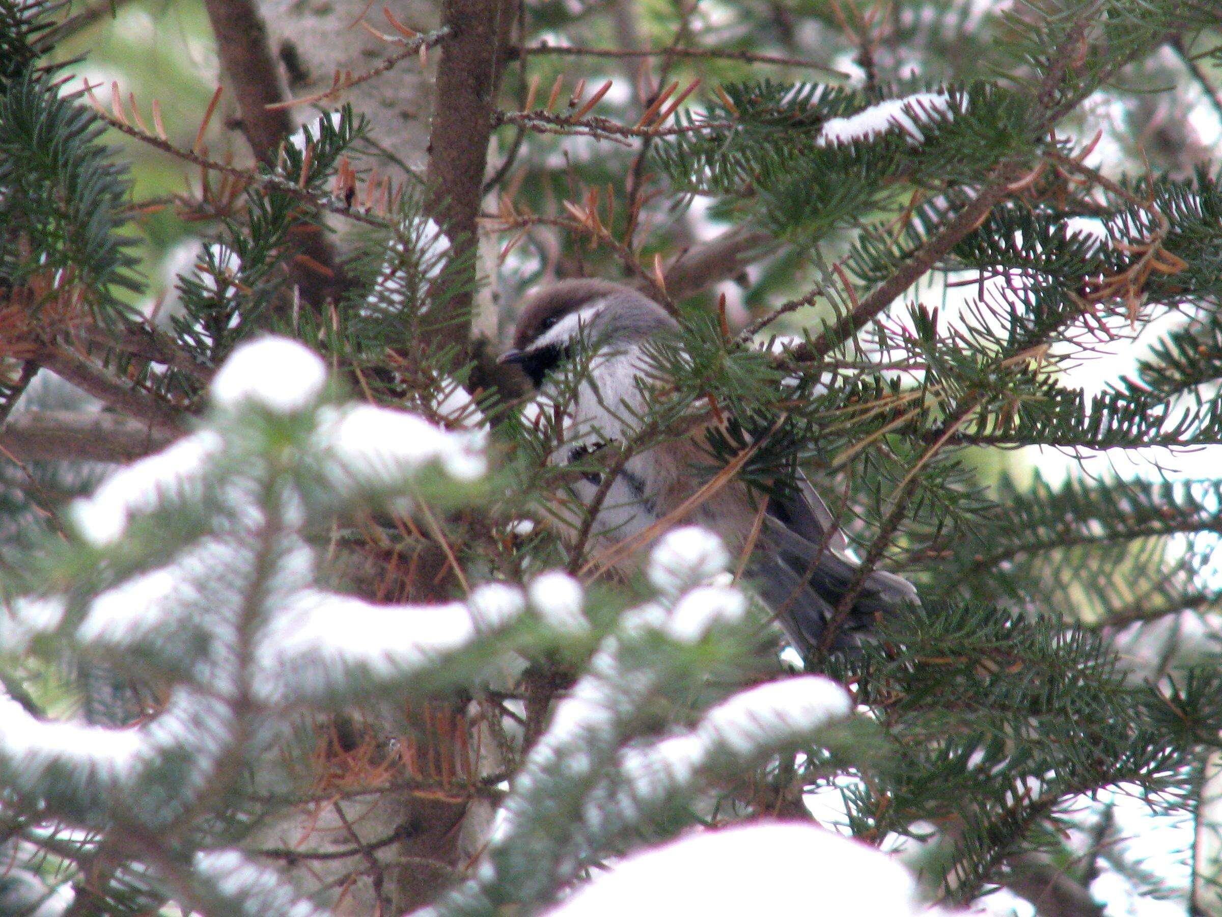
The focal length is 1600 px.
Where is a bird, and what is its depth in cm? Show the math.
Pixel: (676, 465)
Edges: (522, 307), (859, 637)
Apparent span = sqrt((859 - 522)**2 + (637 - 307)**2) = 472 px
Physical span ~ 11.5 cm
Distance = focal length * physical span / apparent span = 1600 * 11.5 / 472 = 39.0 cm
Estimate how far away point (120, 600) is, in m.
0.217
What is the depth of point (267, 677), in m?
0.217
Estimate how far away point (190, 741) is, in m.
0.219
